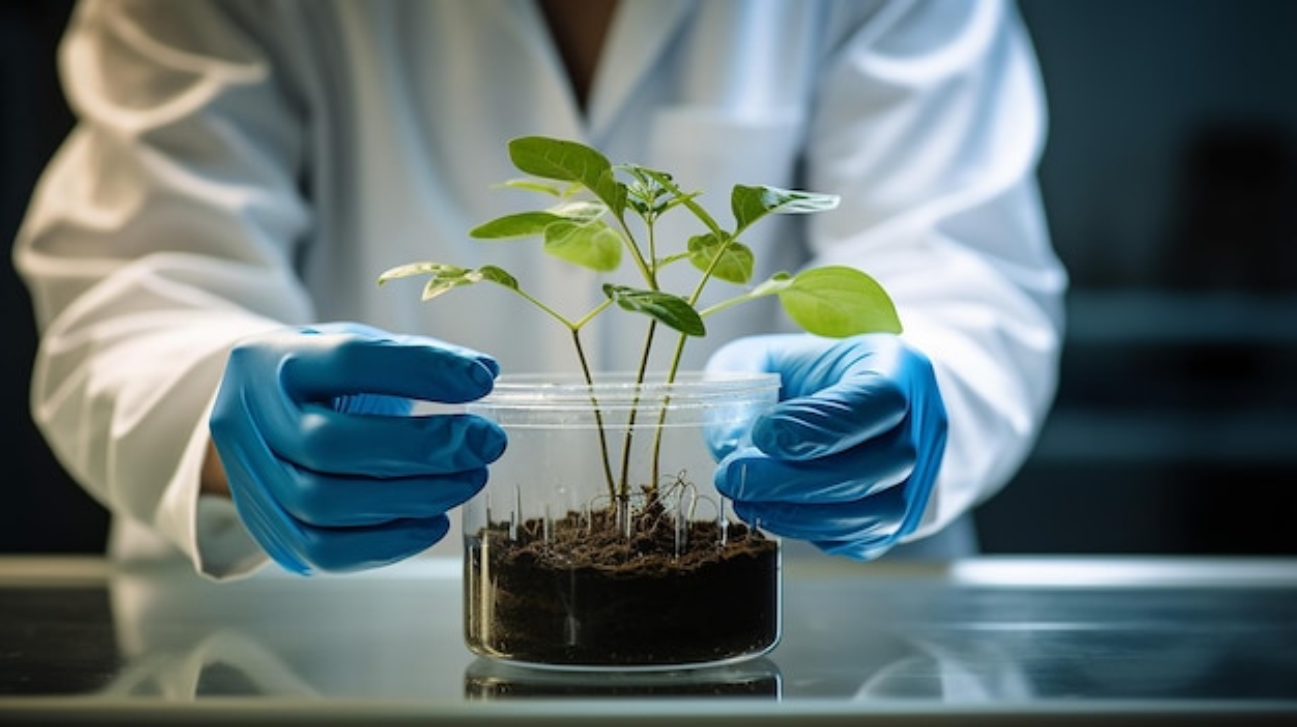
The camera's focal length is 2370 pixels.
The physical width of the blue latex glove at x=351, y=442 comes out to 9.3 cm.
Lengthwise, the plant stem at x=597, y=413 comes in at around 6.4 cm.
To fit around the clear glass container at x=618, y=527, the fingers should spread 12.3 cm.
